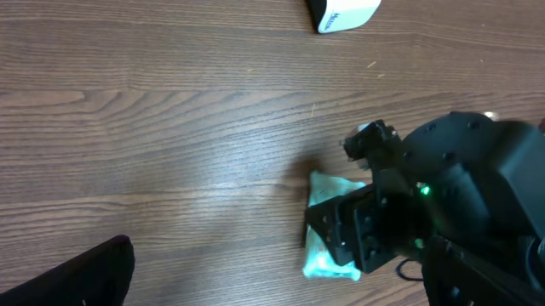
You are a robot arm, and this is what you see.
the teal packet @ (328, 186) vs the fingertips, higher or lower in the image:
Higher
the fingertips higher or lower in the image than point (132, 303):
Higher
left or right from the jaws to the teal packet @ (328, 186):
Right
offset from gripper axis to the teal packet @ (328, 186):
0.07 metres to the right; 0.13 metres down
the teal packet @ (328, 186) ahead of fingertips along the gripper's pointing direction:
0.25 metres
